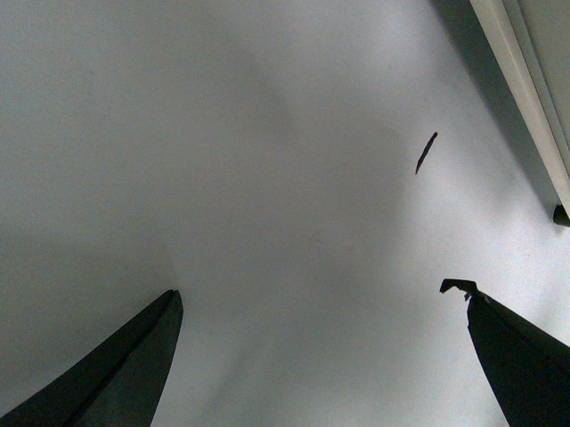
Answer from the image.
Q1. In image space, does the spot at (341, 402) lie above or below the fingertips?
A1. Below.

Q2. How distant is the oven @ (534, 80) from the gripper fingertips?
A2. 12.8 cm.

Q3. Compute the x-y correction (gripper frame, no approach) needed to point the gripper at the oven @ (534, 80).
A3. 9.3 cm to the right / 4.7 cm up.

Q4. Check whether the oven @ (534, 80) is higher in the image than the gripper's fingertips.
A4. Yes.

